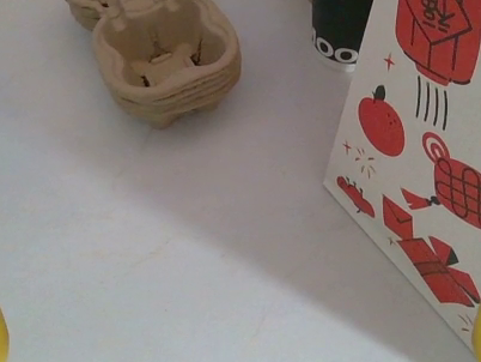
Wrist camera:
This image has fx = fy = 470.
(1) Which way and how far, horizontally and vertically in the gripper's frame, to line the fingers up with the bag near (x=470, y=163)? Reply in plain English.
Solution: To line the gripper up with the bag near (x=470, y=163) in its own frame, it should move 10.2 cm right and 2.3 cm down.
